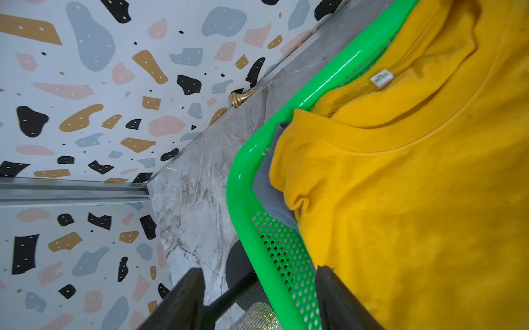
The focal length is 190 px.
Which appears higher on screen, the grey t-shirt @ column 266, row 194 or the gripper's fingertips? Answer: The grey t-shirt @ column 266, row 194.
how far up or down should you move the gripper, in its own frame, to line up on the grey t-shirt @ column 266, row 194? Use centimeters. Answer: Down 2.5 cm.
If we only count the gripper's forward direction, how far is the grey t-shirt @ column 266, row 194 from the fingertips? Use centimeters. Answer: 10.6 cm.
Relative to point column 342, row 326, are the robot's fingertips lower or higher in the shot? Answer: Higher.
